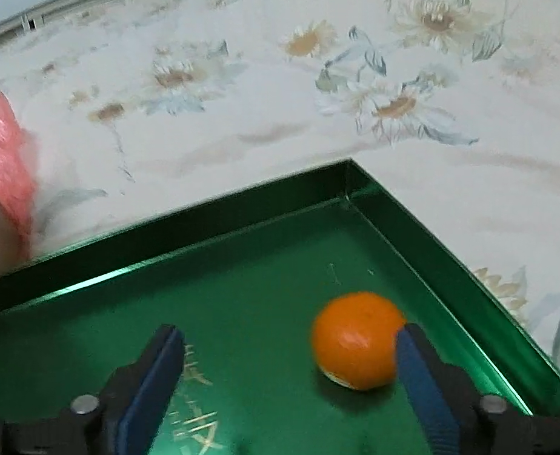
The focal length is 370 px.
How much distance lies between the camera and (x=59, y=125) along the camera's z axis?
0.397 metres

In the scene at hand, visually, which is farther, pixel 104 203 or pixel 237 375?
pixel 104 203

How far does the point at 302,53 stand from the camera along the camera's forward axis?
18.13 inches

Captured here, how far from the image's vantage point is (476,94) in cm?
34.8

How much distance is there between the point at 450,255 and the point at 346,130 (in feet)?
0.566

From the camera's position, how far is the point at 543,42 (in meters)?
0.346

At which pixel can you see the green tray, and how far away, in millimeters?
(452, 273), 184 millimeters

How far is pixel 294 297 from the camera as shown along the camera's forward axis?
0.210m

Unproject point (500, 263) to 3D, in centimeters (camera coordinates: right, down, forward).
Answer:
(14.0, 2.3, 20.6)

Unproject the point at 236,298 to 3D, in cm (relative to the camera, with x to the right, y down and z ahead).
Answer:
(-2.5, 4.1, 21.2)

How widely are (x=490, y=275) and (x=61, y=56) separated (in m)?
0.879

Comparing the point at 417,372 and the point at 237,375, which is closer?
the point at 417,372

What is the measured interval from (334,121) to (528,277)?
21.8 cm

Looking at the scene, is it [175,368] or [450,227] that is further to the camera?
[450,227]

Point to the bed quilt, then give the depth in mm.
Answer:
(482, 128), 309 mm

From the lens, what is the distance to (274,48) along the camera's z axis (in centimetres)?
48.7

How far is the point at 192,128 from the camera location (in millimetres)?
348

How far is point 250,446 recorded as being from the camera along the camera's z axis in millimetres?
147

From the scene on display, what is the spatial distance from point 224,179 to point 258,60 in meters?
0.264
